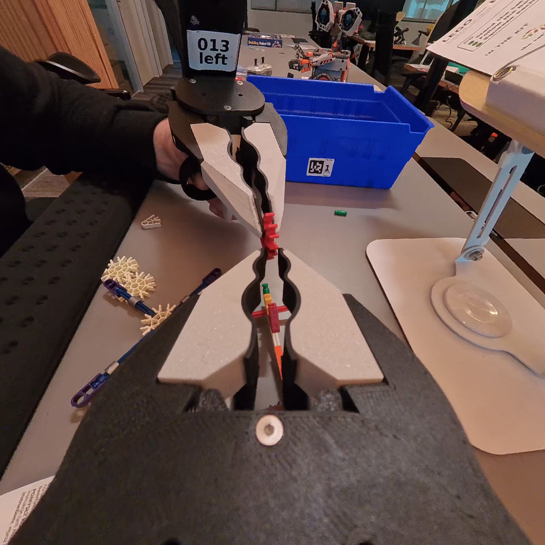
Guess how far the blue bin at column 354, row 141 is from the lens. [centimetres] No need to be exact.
Depth: 33 cm.
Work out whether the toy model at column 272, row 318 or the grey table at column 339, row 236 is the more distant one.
My answer is the grey table.
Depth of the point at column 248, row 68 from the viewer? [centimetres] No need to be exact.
Maybe 83 cm.
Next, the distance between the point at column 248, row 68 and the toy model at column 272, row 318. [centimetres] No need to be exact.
101 cm
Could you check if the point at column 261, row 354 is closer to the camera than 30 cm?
Yes
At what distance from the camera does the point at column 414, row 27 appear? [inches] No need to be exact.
It's 178 in away.
